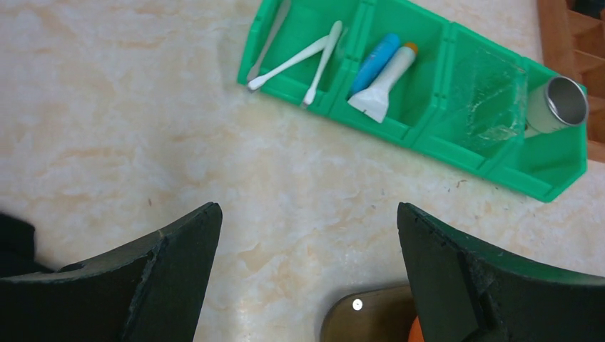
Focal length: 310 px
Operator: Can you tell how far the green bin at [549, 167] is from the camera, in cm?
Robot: ~46.1 cm
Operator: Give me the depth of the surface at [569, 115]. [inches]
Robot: ~17.4 in
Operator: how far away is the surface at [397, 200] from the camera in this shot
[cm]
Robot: ~42.5 cm
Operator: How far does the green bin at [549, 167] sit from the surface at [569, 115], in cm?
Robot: ~8.0 cm
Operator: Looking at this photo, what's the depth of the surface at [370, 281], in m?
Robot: ~0.388 m
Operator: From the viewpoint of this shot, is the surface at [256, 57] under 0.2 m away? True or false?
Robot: False
